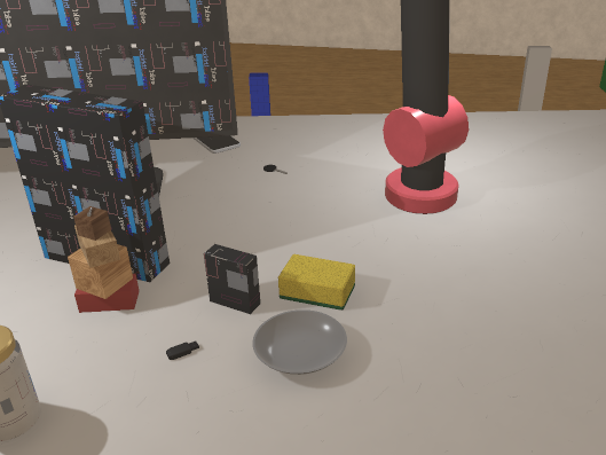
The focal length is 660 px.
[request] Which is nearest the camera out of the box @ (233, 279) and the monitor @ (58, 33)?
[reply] The box.
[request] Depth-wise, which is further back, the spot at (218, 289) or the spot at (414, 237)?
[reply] The spot at (414, 237).
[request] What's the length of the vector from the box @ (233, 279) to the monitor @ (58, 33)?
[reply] About 530 mm.
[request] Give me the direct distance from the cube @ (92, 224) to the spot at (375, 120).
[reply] About 842 mm.
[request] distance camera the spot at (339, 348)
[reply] About 866 mm.
